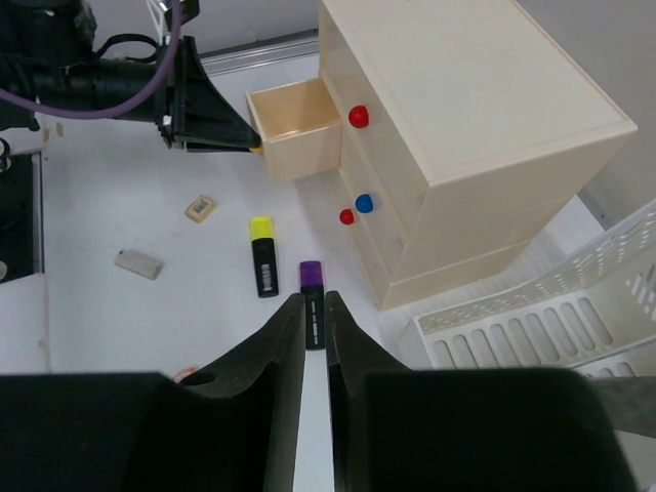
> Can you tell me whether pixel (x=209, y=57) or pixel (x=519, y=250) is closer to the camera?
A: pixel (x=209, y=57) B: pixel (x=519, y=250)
B
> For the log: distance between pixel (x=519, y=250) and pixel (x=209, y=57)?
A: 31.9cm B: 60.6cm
B
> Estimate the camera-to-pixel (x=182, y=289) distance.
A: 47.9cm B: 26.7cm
A
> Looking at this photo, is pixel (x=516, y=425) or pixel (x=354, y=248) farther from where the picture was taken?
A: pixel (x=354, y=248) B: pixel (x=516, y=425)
A
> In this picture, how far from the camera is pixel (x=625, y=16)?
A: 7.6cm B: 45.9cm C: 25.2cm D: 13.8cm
B
